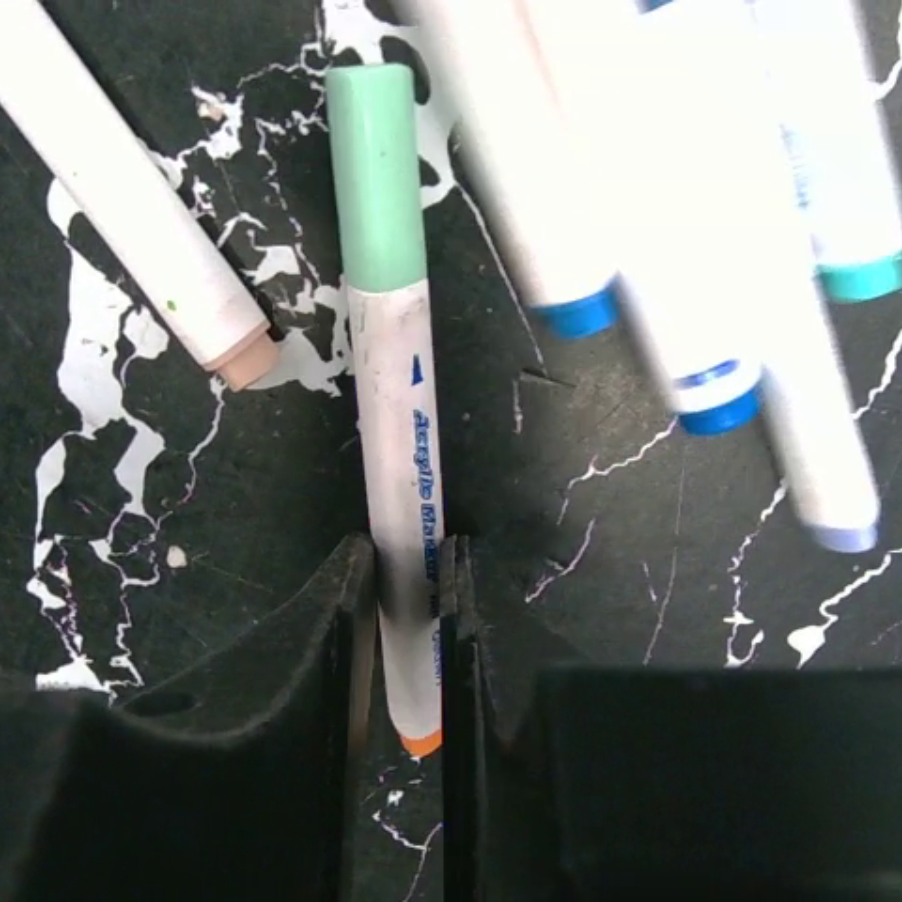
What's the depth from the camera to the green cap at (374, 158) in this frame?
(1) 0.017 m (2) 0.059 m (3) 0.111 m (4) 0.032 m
3
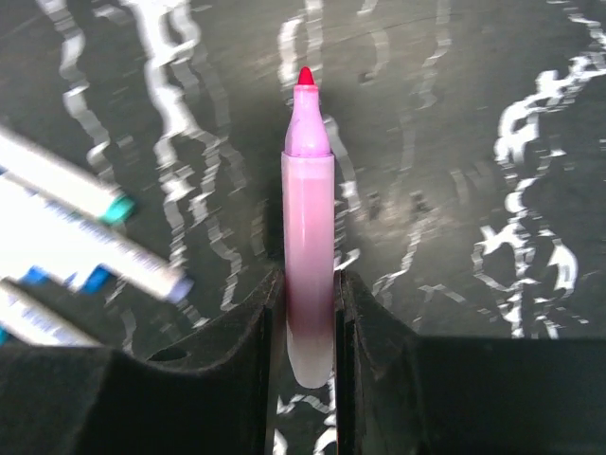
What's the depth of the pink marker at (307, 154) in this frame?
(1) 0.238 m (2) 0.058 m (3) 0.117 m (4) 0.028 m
3
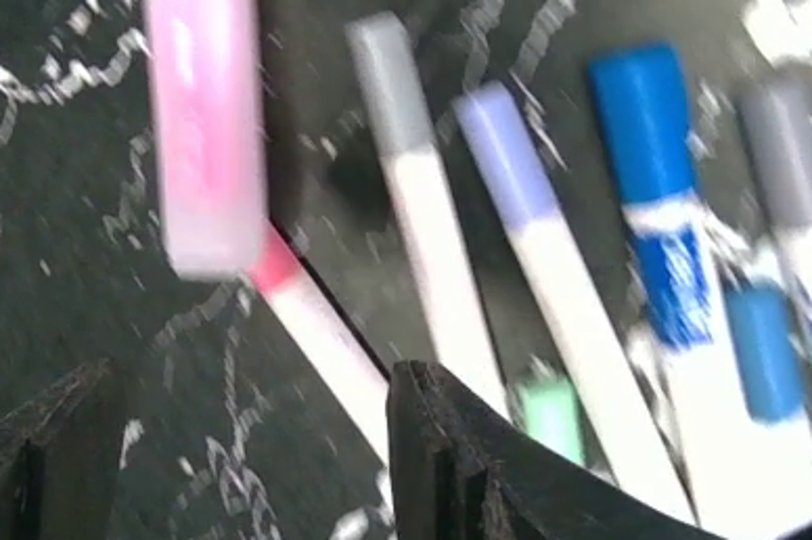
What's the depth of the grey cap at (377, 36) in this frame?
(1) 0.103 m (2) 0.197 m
2
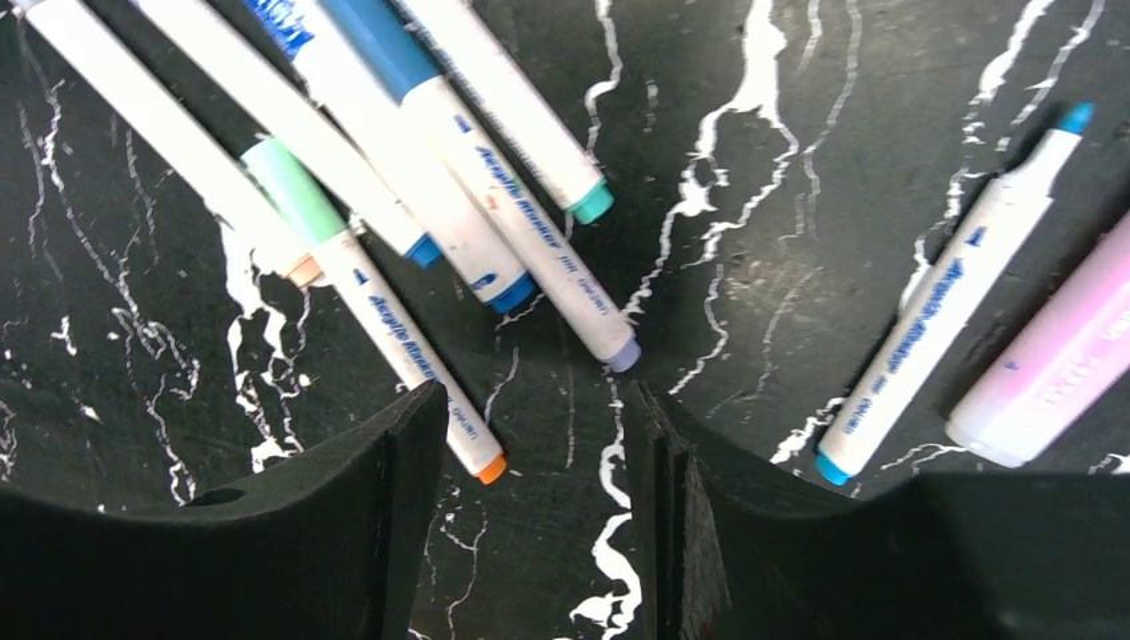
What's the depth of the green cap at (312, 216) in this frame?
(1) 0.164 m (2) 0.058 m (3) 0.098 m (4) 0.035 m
1
